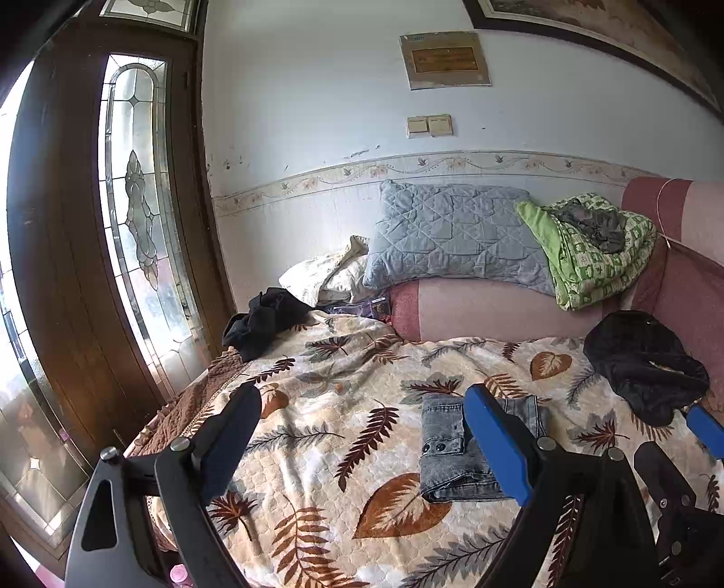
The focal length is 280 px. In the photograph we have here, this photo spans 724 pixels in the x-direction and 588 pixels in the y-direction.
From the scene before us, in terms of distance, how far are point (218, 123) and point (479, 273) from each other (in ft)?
4.625

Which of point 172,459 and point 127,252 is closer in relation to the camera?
point 172,459

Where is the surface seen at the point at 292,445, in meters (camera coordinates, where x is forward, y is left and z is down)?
(0.474, 0.130, 0.254)

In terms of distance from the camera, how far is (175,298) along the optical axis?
3.298 feet

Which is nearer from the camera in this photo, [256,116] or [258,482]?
[258,482]

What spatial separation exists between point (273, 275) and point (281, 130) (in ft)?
2.277

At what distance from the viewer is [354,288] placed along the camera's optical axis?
0.876 meters

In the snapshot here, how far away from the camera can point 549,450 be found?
65 mm

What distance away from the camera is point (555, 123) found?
685 millimetres

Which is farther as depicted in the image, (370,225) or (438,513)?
(370,225)

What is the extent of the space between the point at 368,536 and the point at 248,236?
1.315 metres

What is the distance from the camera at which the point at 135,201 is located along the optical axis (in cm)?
76.0

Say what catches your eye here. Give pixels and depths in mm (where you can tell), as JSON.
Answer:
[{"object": "wooden door", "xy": [68, 226]}, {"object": "pants", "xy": [448, 448], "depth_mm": 370}]

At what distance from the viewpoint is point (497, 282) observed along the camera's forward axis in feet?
2.485

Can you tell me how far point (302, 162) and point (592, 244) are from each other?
1.122m

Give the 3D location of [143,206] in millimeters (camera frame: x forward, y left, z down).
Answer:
(797, 872, -423)

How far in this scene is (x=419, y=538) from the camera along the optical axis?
282 mm

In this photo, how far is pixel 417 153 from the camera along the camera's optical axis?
35.97 inches
